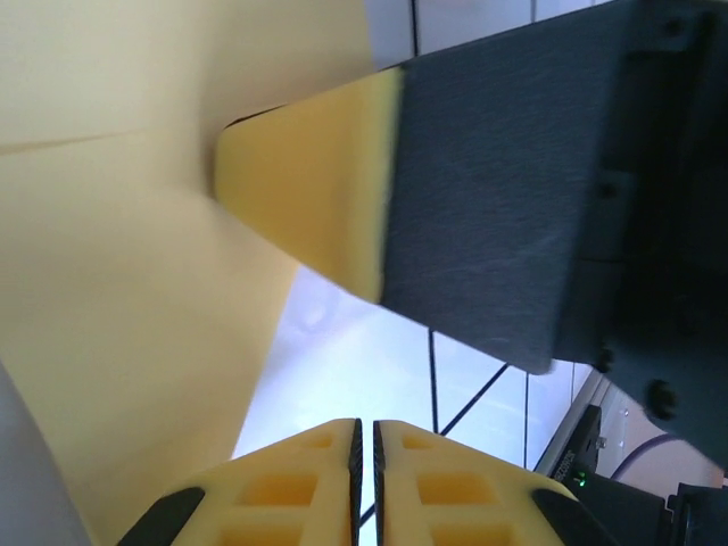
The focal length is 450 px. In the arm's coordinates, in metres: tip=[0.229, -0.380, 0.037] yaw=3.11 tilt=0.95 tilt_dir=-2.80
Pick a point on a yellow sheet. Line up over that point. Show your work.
Yellow sheet: at (142, 300)
Going straight down, the gripper lands at: (277, 403)
Error right in the picture ≈ -0.031 m
Error up in the picture ≈ 0.031 m
Picture right, in the arm's axes = (cos(yaw), sin(yaw)) = (cos(3.11), sin(3.11)) = (-1.000, 0.032)
Picture up, in the arm's axes = (-sin(yaw), cos(yaw)) = (-0.032, -1.000)
Move = error right × picture right + error up × picture up = -0.031 × (-1.000, 0.032) + 0.031 × (-0.032, -1.000) = (0.030, -0.032) m
Goal = tip + move = (0.229, -0.380) + (0.030, -0.032) = (0.259, -0.412) m
Length of the move = √(0.030² + (-0.032)²) = 0.044 m
Lined up before moving (within 0.02 m)? 0.044 ≥ 0.02, so no
